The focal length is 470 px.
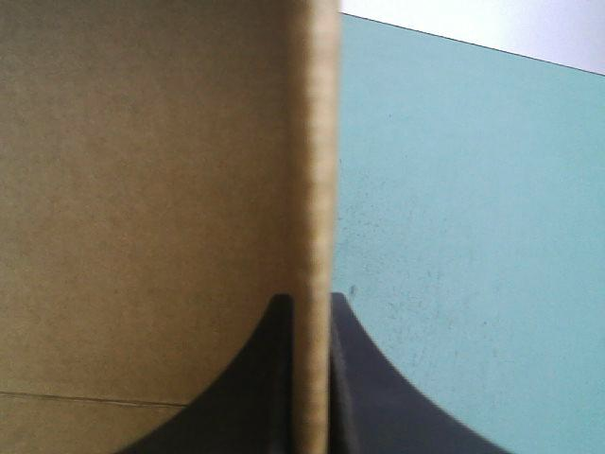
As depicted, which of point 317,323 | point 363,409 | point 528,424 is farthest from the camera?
point 528,424

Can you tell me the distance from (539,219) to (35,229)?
495mm

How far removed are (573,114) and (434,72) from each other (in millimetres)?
177

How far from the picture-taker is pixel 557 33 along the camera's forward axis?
60.7cm

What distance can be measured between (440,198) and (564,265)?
143 millimetres

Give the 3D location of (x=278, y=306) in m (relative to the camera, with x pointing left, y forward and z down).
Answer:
(0.005, 0.108, 0.024)

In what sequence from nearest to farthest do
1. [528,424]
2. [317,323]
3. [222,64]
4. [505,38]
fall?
[317,323]
[222,64]
[528,424]
[505,38]

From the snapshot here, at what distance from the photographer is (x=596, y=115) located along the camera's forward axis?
1.907 feet

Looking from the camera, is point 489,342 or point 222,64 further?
point 489,342

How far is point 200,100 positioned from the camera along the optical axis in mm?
156

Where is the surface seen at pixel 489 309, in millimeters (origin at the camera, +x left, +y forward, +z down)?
(-186, 466, 104)

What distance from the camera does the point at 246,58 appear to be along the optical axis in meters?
0.153

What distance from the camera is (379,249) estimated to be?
1.574 feet

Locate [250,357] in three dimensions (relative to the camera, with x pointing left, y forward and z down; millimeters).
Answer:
(10, 87, 28)

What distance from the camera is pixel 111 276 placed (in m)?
0.169

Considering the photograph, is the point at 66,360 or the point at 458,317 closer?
the point at 66,360

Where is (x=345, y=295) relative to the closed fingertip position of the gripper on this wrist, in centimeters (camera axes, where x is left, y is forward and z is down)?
(-4.2, 33.4, 5.6)

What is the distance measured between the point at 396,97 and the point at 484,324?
273mm

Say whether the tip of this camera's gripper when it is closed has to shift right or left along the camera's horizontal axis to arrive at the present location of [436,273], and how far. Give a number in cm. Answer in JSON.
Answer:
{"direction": "right", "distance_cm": 13.5}

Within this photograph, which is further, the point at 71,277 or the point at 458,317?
the point at 458,317

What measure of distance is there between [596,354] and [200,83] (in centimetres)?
47.9

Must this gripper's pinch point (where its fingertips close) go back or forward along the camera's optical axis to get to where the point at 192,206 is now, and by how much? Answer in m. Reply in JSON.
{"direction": "forward", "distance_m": 0.041}

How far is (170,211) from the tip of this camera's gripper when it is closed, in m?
0.069

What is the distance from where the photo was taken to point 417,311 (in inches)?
18.01

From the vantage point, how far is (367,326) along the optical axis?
17.59 inches

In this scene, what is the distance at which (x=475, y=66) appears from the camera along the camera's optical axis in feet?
1.944

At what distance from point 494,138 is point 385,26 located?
19.9cm
